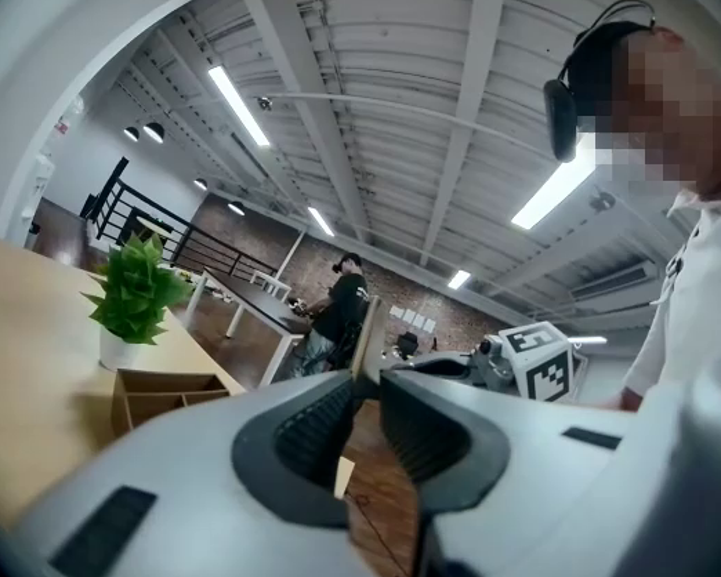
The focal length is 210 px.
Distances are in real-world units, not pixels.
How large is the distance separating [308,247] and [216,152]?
321.9 centimetres

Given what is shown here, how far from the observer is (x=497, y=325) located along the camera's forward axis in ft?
14.301

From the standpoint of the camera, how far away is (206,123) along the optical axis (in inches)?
120.47

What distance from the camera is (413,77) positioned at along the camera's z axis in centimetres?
119.7

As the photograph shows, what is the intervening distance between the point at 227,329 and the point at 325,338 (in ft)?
5.976

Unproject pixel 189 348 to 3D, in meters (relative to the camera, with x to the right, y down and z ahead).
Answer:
(-0.539, 0.200, 0.558)

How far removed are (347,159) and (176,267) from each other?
3.567m

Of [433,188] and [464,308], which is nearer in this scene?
[433,188]

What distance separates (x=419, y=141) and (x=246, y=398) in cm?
249.3

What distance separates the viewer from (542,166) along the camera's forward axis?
4.392ft

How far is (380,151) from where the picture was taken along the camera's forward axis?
2273mm

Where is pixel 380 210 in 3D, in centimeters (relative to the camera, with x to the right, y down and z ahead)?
(37.2, -147.0, 373.8)

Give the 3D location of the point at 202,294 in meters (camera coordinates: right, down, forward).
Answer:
(-2.809, 0.159, 3.257)

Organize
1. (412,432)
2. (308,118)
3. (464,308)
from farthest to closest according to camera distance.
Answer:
(464,308) → (308,118) → (412,432)

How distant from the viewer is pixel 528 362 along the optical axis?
0.505ft

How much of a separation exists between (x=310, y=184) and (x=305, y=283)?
89.76 inches

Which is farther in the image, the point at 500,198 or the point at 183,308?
the point at 183,308

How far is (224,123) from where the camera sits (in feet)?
9.322

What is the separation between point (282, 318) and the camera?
1654 mm

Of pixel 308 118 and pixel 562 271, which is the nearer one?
pixel 308 118

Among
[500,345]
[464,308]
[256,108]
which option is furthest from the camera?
[464,308]

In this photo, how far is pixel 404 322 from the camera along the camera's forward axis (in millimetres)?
4667

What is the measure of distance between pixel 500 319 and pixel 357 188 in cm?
430.9
